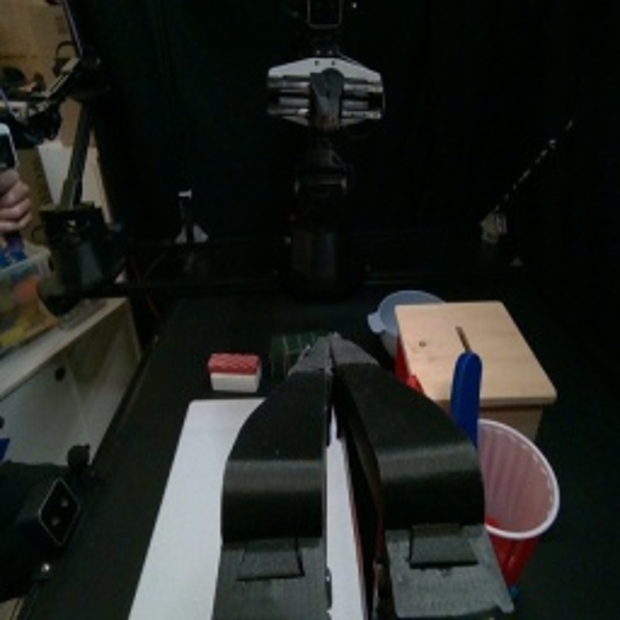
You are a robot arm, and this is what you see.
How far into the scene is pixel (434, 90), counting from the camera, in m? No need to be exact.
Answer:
0.80m or so.
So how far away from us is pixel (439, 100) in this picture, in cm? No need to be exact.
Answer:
The depth is 81cm.
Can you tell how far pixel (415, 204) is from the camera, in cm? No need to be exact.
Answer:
89cm from the camera.
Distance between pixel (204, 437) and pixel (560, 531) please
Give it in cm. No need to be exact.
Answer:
I get 42cm.
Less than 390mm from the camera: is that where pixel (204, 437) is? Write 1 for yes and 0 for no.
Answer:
0
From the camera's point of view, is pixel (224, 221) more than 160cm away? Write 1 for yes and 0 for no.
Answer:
0
